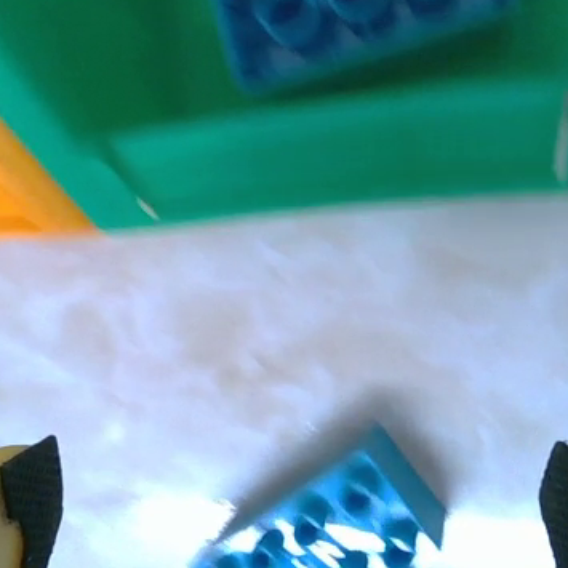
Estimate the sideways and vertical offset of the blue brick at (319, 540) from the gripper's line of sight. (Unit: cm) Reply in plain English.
0.6 cm right and 6.4 cm down to line up with the blue brick at (319, 540).
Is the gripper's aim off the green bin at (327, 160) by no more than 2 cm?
no
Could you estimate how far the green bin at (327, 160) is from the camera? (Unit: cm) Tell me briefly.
13.0 cm or so.
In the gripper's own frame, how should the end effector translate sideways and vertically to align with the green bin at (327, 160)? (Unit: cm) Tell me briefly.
It's 0.6 cm right and 3.0 cm up.
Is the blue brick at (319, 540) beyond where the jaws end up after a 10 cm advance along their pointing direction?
no
